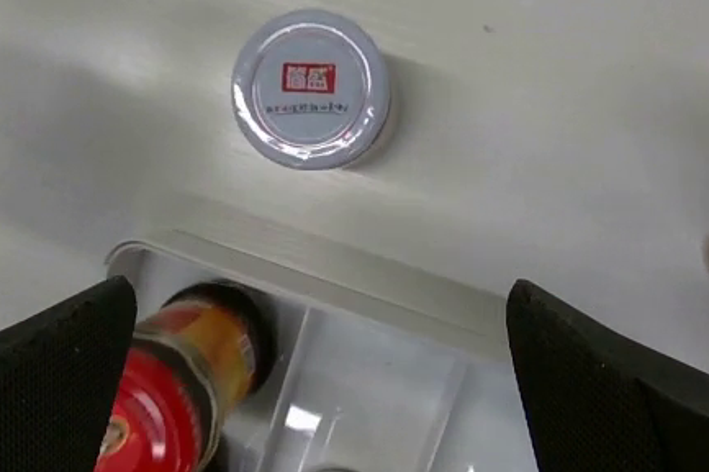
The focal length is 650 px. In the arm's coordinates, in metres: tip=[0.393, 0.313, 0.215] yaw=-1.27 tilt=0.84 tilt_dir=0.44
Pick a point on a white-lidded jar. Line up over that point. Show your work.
White-lidded jar: pixel (308, 81)
Where the gripper would land: (389, 232)
Offset right in the image ≈ -0.023 m
Offset up in the image ≈ 0.065 m
Image right, in the arm's axes = (cos(yaw), sin(yaw)) = (cos(-1.27), sin(-1.27)) = (0.296, -0.955)
Image up, in the arm's axes = (-sin(yaw), cos(yaw)) = (0.955, 0.296)
Move = offset right × image right + offset up × image up = -0.023 × (0.296, -0.955) + 0.065 × (0.955, 0.296) = (0.055, 0.041) m
Target = tip + move = (0.393, 0.313) + (0.055, 0.041) = (0.448, 0.354) m
Distance to move = √(0.055² + 0.041²) = 0.069 m
Lined up before the move (within 0.02 m)? 0.069 ≥ 0.02, so no
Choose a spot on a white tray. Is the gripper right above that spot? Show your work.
White tray: pixel (374, 397)
Where the gripper would land: (389, 232)
Offset right in the image ≈ -0.009 m
Offset up in the image ≈ -0.088 m
Image right, in the arm's axes = (cos(yaw), sin(yaw)) = (cos(-1.27), sin(-1.27)) = (0.296, -0.955)
Image up, in the arm's axes = (-sin(yaw), cos(yaw)) = (0.955, 0.296)
Move = offset right × image right + offset up × image up = -0.009 × (0.296, -0.955) + (-0.088) × (0.955, 0.296) = (-0.087, -0.017) m
Target = tip + move = (0.393, 0.313) + (-0.087, -0.017) = (0.306, 0.296) m
Distance to move = √((-0.087)² + (-0.017)²) = 0.089 m
Lined up (within 0.02 m)? 0.089 ≥ 0.02, so no
